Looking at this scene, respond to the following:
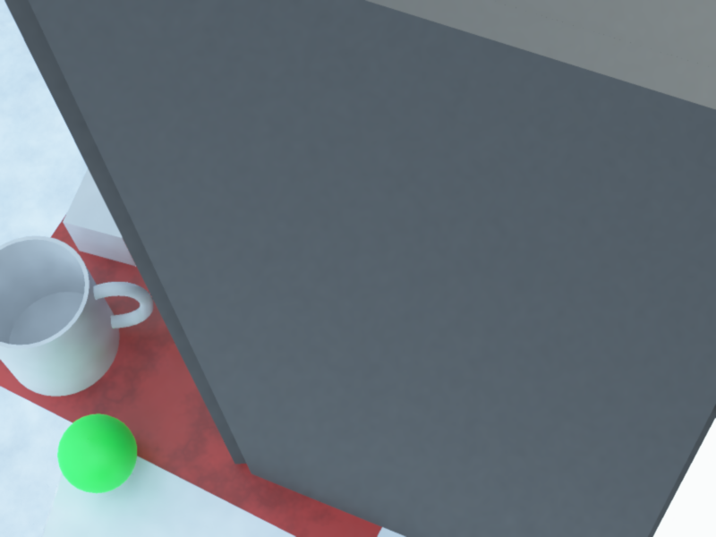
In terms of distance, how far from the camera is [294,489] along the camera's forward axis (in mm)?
970

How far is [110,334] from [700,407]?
57.2 cm

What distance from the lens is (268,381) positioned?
0.76 meters

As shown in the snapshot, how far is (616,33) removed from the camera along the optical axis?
0.38m

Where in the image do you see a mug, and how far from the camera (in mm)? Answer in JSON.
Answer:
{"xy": [48, 307], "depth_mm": 1049}

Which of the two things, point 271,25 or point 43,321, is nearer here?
point 271,25

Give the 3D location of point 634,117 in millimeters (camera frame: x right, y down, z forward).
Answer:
(79, -43, 381)

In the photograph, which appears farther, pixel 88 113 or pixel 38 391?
pixel 38 391

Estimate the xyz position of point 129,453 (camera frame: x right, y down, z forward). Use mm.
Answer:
(-163, 132, 955)

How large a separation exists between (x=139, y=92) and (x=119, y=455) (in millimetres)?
497

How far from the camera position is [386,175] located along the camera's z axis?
1.563 ft

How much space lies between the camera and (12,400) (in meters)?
1.89

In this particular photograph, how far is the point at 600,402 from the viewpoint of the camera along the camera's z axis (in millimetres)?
580

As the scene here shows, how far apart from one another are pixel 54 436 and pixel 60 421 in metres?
0.02

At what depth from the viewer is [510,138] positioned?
41.9cm

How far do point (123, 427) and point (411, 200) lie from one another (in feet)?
1.75

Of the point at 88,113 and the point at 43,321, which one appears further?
the point at 43,321

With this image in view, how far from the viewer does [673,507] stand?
3.123 feet
